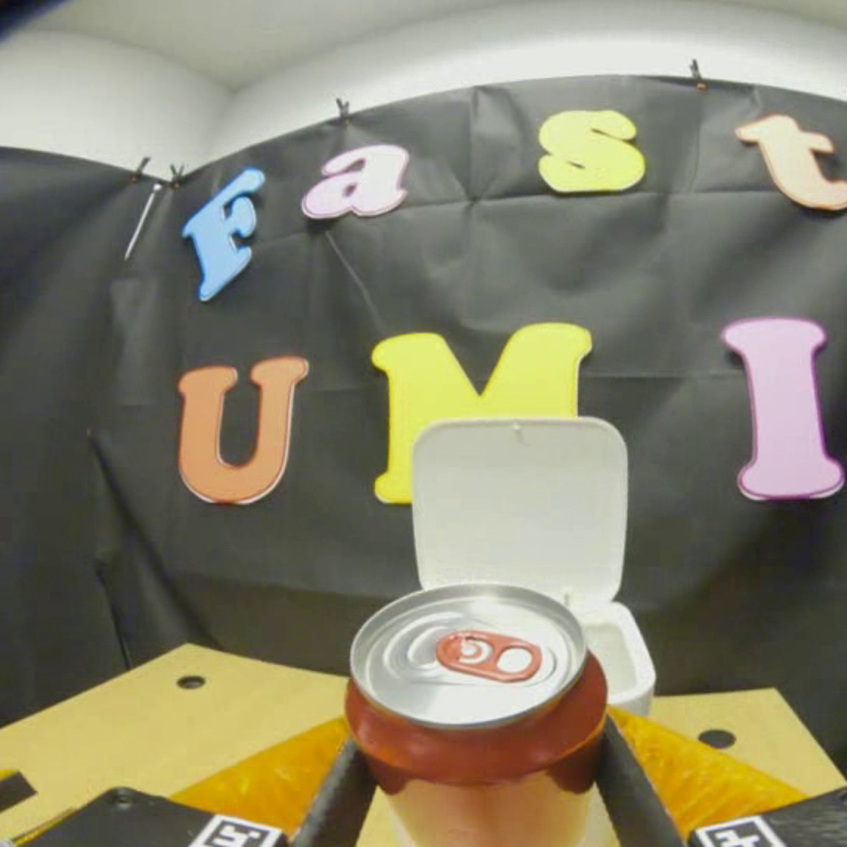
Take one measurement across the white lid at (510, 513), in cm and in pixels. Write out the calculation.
True span ≈ 19.0 cm
Opposite edges: (413, 513), (625, 513)
Apparent span = 625 − 413 = 212 px
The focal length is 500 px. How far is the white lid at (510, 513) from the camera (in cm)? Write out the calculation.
Distance from the camera = focal length × true span / apparent span = 500 × 19.0 / 212 = 44.8 cm
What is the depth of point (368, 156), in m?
0.772
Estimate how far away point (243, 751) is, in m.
0.559
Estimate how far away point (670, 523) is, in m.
0.678
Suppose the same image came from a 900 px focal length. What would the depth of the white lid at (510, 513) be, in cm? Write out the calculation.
Distance from the camera = focal length × true span / apparent span = 900 × 19.0 / 212 = 80.7 cm
